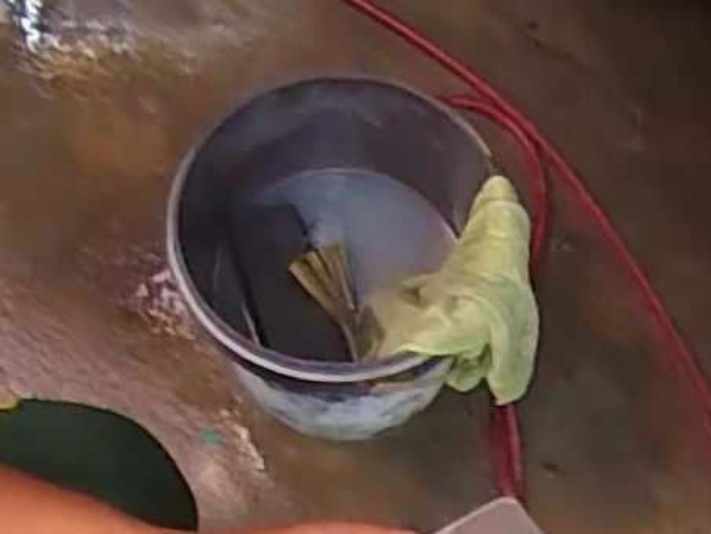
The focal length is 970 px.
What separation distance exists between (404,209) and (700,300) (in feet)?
1.057

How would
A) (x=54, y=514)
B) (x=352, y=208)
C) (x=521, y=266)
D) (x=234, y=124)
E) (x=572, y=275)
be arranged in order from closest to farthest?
(x=54, y=514)
(x=521, y=266)
(x=234, y=124)
(x=352, y=208)
(x=572, y=275)

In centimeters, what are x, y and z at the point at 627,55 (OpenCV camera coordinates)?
(27.6, -21.5, 100.5)

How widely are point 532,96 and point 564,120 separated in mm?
43

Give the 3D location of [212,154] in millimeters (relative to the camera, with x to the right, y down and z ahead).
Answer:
(-112, -88, 761)

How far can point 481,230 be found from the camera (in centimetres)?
65.3

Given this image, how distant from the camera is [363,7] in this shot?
3.408 ft

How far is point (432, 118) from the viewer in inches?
27.81

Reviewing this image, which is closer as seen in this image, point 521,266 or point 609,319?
point 521,266

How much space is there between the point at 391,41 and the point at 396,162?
1.062 ft

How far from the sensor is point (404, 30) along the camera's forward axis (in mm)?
1033

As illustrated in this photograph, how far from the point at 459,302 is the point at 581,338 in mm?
313

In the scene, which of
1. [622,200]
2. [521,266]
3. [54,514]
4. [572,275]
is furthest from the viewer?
[622,200]

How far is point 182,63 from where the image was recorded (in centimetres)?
113.7

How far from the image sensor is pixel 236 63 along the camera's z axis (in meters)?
1.117

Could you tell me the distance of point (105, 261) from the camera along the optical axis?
89.3 centimetres

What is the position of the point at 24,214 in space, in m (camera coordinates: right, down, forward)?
(-0.322, -0.051, 0.934)

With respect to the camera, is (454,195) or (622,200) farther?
(622,200)

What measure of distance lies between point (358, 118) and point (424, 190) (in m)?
0.092

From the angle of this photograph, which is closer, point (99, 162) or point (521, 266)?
point (521, 266)

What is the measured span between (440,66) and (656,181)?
250mm

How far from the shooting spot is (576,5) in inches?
40.03

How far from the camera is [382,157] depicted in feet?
2.493
